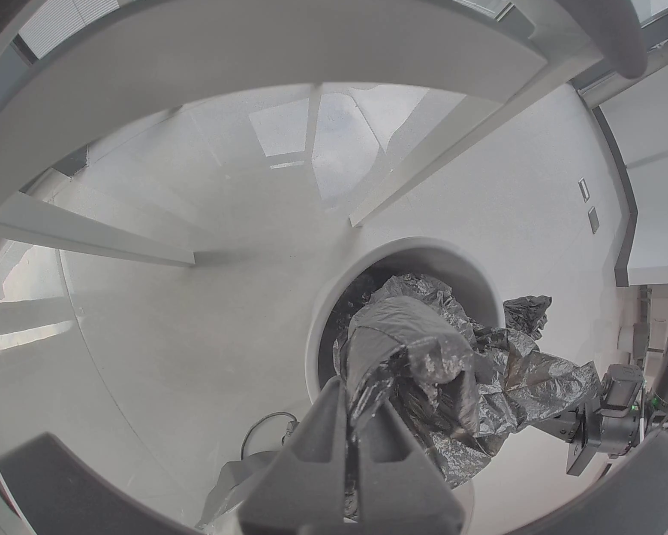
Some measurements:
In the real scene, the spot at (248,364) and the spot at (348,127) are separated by 53.1 centimeters, point to point.
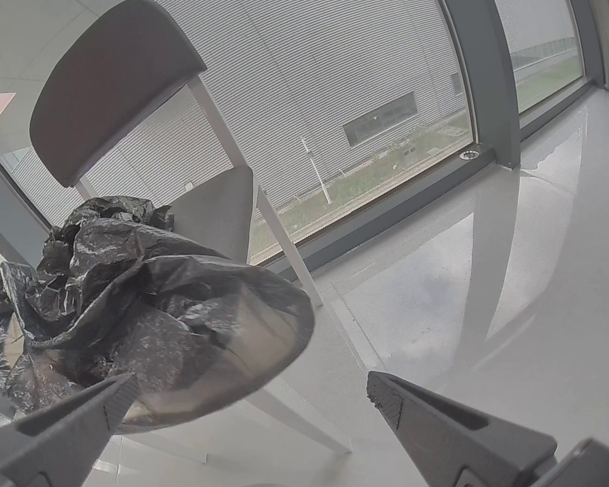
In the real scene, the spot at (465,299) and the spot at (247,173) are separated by 51.9 centimeters, point to point.
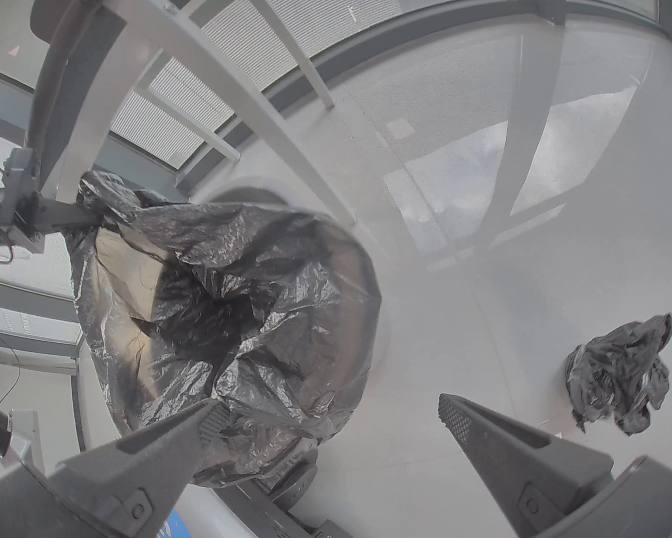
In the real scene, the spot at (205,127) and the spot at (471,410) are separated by 81.2 centimeters, point to point.
